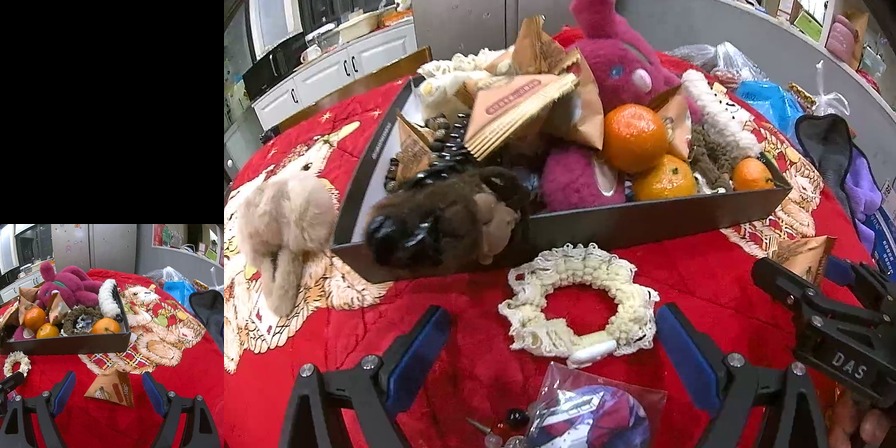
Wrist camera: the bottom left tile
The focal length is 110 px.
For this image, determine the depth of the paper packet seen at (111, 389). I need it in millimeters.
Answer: Relative to the camera, the paper packet seen at (111, 389) sits at a depth of 91 mm.
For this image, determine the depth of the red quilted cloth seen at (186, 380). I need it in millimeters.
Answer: Relative to the camera, the red quilted cloth seen at (186, 380) sits at a depth of 119 mm.
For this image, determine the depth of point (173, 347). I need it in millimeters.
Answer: Relative to the camera, point (173, 347) sits at a depth of 164 mm.
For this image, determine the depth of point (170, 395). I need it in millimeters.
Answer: Relative to the camera, point (170, 395) sits at a depth of 67 mm.
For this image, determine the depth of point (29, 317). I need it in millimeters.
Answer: Relative to the camera, point (29, 317) sits at a depth of 128 mm.
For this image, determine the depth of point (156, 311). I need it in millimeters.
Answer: Relative to the camera, point (156, 311) sits at a depth of 231 mm.
